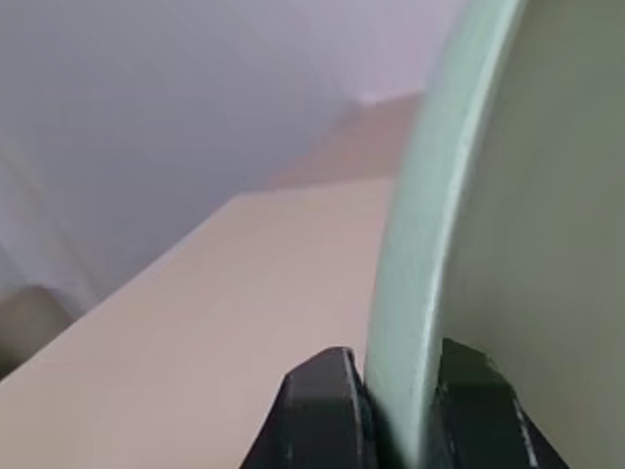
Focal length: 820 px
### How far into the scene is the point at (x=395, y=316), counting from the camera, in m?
0.077

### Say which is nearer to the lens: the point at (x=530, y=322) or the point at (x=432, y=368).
point at (x=432, y=368)

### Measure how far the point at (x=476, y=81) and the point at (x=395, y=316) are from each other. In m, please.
0.023

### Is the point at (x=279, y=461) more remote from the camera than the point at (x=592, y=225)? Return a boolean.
False

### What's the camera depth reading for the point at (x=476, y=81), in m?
0.077

